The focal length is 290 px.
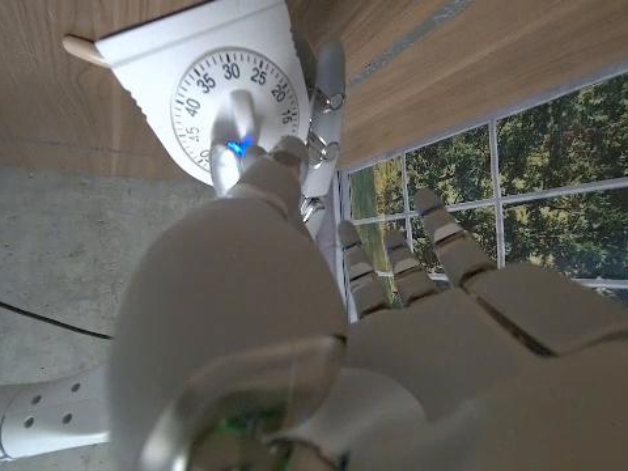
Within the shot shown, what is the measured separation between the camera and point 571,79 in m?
0.386

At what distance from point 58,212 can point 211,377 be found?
0.948 metres

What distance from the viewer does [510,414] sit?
4.6cm

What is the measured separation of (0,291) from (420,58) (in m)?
0.958

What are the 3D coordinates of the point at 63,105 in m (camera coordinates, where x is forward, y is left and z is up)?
(0.461, 0.353, 0.170)

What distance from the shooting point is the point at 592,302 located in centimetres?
5.5

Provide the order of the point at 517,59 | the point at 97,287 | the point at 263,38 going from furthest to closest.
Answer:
the point at 97,287 → the point at 517,59 → the point at 263,38

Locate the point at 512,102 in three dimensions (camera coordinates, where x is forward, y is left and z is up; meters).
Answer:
(0.454, -0.329, 0.202)

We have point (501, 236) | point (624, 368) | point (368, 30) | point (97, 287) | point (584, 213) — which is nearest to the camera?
point (624, 368)

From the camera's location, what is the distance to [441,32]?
303 mm

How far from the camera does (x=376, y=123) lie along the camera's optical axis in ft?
1.732

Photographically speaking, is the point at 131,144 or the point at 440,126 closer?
the point at 440,126

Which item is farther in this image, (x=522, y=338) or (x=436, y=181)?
(x=436, y=181)

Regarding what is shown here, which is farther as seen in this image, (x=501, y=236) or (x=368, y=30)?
(x=501, y=236)

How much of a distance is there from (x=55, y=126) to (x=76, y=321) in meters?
0.475

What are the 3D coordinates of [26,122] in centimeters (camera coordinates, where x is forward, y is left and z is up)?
(51.3, 44.6, 16.2)

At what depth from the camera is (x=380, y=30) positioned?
30.3 cm

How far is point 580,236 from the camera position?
39.5 cm

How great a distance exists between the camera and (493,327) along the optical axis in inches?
2.30

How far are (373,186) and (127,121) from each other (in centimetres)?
51.2

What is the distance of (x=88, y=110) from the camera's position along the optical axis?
472mm

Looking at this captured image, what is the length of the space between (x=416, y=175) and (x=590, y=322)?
61.9 cm

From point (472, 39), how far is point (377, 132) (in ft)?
0.869
